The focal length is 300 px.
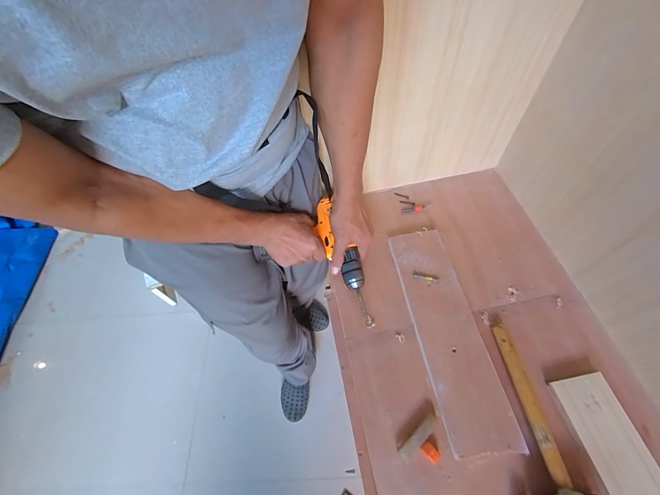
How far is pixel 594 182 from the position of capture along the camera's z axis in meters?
0.496

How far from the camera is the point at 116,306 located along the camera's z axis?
146.5 centimetres

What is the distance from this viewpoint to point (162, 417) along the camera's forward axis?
1.298 meters

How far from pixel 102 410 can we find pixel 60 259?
73.4 centimetres

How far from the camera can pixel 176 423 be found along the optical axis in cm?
128.5

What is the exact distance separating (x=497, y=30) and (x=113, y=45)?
19.92 inches

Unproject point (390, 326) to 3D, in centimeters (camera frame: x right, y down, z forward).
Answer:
(10.9, 14.3, 54.8)

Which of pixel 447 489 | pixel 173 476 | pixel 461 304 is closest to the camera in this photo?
pixel 447 489

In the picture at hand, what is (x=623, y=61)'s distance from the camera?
1.351 ft

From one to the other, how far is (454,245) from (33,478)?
1.600 metres

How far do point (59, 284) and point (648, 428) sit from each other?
1967mm

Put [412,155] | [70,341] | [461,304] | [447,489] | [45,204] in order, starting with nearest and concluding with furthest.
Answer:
1. [45,204]
2. [447,489]
3. [461,304]
4. [412,155]
5. [70,341]

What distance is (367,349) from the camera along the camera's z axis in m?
0.530

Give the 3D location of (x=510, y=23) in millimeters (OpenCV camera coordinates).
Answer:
(268, -332, 449)

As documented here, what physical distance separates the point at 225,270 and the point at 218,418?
82.9cm

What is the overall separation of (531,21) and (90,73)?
56.8cm

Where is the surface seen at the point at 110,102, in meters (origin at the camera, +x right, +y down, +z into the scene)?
(-0.188, -0.124, 0.260)

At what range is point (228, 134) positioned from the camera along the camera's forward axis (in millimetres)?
336

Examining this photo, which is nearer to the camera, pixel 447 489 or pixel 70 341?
pixel 447 489

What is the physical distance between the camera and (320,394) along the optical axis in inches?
43.56

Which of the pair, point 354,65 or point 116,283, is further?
point 116,283

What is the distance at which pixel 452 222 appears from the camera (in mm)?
657

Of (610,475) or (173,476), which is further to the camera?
(173,476)
